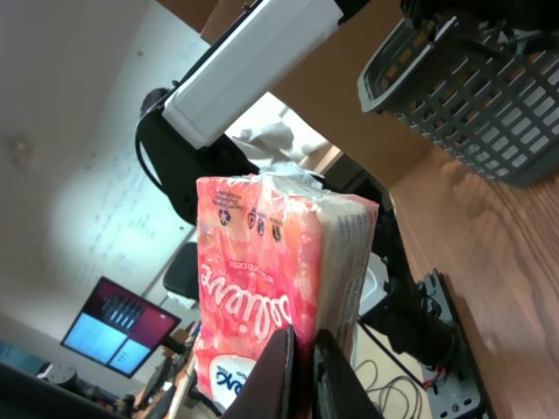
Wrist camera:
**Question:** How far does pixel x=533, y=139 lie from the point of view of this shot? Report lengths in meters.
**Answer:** 0.513 m

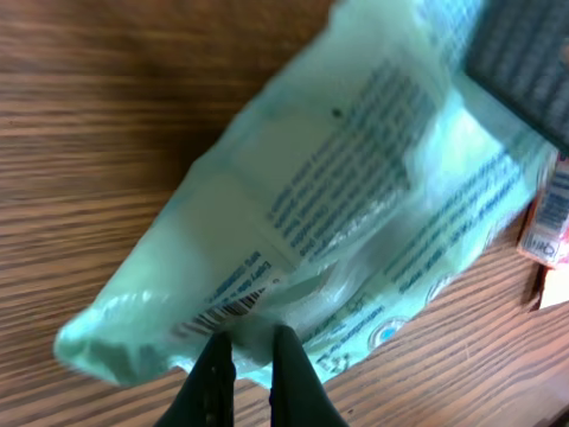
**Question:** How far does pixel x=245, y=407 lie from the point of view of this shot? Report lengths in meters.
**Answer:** 0.064 m

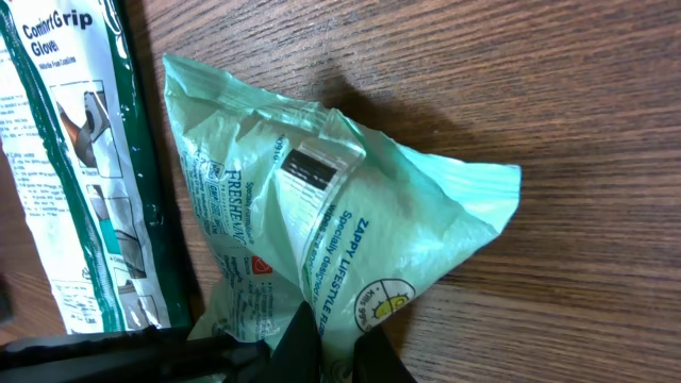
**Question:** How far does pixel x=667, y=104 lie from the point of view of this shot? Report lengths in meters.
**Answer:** 0.065 m

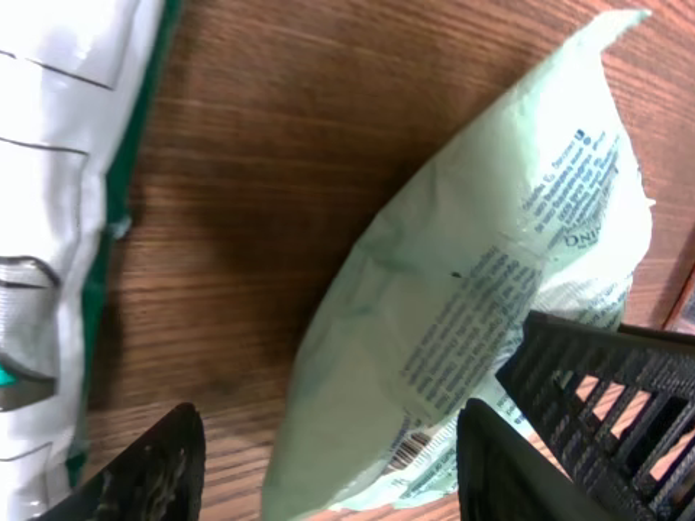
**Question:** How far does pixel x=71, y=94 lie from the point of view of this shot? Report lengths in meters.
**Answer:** 0.059 m

